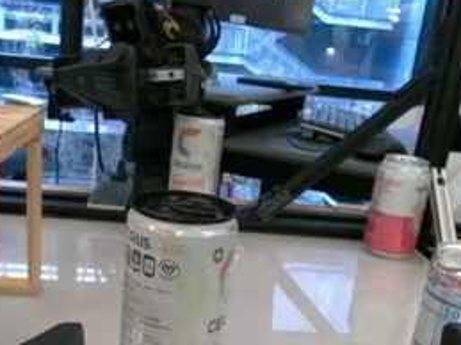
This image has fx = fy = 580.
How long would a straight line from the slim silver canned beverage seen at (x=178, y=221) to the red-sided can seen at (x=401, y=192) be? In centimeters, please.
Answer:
Just about 49.7 cm.
